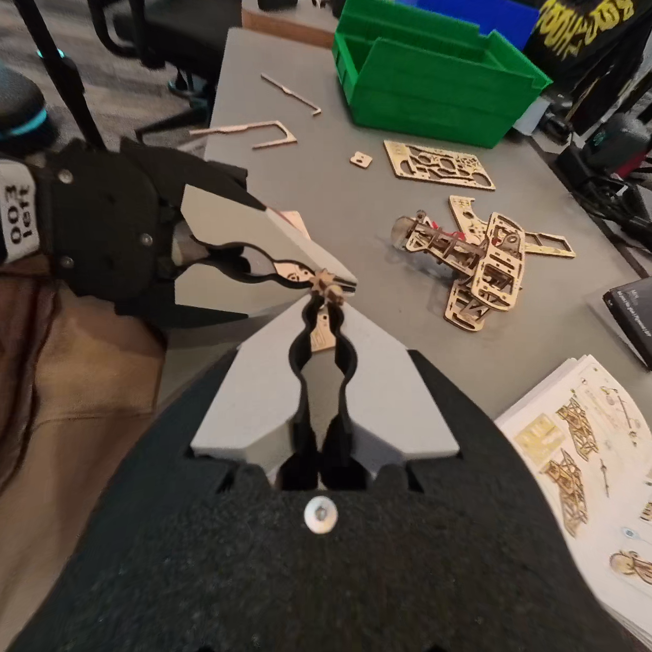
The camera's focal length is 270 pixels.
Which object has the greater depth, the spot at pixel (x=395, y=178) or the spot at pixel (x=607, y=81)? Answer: spot at pixel (x=607, y=81)
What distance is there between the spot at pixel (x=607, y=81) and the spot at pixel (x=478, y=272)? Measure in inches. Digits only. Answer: 56.1
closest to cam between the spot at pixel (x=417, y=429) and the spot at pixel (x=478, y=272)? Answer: spot at pixel (x=417, y=429)
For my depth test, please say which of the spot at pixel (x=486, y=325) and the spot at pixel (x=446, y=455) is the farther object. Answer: spot at pixel (x=486, y=325)
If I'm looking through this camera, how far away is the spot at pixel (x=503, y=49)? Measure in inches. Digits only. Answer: 18.9
